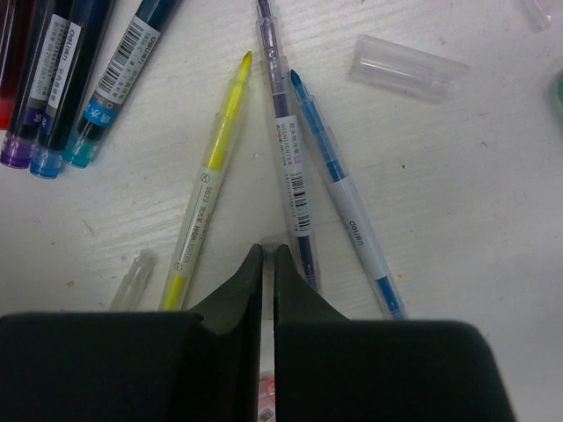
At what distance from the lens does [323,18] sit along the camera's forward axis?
125 millimetres

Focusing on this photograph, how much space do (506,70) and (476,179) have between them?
44 millimetres

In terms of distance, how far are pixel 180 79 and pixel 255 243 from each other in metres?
0.072

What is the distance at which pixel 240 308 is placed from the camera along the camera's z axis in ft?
0.285

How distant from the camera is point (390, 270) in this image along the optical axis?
0.158 metres

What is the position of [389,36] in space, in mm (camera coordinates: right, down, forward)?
(38, -67, 128)

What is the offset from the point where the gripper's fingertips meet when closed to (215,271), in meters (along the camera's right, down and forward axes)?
(-0.024, 0.002, 0.006)

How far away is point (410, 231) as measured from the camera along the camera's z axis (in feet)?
0.501

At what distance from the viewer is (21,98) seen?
0.403ft

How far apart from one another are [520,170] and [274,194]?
10.6cm

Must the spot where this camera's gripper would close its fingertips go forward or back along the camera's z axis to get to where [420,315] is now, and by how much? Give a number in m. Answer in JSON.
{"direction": "forward", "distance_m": 0.018}

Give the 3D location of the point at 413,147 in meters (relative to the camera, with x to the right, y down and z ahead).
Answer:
(0.052, -0.027, 0.141)

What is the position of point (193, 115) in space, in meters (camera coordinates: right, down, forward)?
(-0.037, -0.038, 0.134)

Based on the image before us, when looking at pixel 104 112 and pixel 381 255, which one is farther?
pixel 381 255

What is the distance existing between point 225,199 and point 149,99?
0.048m

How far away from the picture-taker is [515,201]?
150 mm

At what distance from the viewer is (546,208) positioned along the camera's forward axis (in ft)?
0.499

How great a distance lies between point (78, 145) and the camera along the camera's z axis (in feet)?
0.423

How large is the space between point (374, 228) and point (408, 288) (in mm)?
36

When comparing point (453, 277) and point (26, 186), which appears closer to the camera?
point (26, 186)

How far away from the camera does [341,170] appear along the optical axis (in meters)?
0.139

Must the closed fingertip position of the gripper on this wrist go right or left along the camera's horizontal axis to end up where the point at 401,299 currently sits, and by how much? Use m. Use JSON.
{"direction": "right", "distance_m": 0.063}

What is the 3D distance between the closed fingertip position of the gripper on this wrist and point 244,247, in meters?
0.015

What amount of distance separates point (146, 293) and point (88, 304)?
0.092 ft

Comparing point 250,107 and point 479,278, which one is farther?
point 479,278
